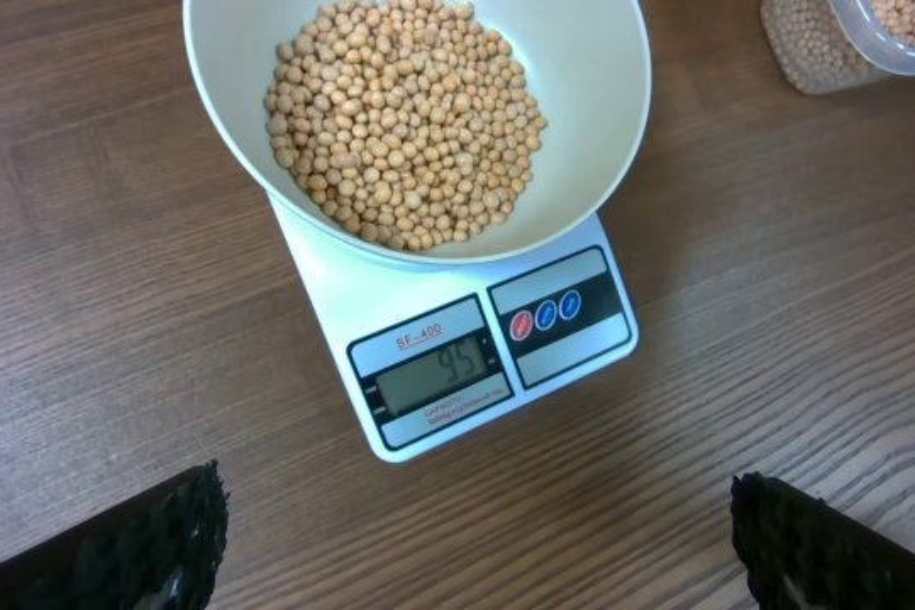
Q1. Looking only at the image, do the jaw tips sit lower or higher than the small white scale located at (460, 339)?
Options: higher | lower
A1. lower

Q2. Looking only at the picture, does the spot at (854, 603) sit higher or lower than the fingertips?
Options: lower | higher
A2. lower

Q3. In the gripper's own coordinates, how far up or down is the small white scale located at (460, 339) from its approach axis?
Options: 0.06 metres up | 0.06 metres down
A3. 0.06 metres down

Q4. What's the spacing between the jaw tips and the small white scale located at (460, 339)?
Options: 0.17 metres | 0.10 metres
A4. 0.17 metres

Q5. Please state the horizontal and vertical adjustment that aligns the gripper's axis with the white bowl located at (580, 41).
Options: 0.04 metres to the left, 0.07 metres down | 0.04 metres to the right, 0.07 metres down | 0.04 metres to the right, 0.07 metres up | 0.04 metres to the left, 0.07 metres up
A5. 0.04 metres to the right, 0.07 metres up

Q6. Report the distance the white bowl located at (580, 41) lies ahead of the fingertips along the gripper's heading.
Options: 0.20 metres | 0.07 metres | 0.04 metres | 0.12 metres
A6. 0.20 metres

